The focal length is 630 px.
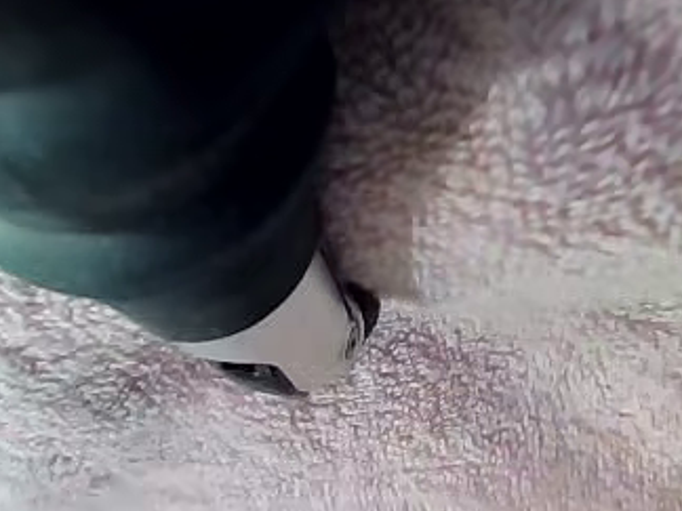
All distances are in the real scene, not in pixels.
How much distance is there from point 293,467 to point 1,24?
0.351 feet

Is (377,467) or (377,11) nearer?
(377,11)

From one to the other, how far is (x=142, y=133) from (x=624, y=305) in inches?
3.32

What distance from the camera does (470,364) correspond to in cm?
12.1

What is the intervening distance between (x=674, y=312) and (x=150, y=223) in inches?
3.46

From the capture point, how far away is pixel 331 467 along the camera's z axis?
0.449ft

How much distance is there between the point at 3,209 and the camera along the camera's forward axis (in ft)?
0.23

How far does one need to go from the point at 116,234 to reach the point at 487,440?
87 millimetres

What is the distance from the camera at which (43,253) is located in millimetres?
75

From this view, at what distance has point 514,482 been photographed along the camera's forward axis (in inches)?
5.34

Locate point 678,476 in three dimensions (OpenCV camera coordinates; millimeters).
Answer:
(72, 48, 133)

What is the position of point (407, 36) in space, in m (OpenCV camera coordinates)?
(0.007, -0.025, 0.073)

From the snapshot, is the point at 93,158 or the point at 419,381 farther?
the point at 419,381

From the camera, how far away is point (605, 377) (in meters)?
0.12

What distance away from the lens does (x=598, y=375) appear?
0.12 m

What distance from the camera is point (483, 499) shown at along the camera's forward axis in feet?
0.45

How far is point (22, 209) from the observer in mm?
69

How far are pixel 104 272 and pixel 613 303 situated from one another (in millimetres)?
81

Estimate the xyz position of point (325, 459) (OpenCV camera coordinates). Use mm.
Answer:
(-4, 43, 136)

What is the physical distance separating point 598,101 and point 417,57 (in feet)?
0.08

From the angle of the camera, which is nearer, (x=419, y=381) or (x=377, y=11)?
(x=377, y=11)
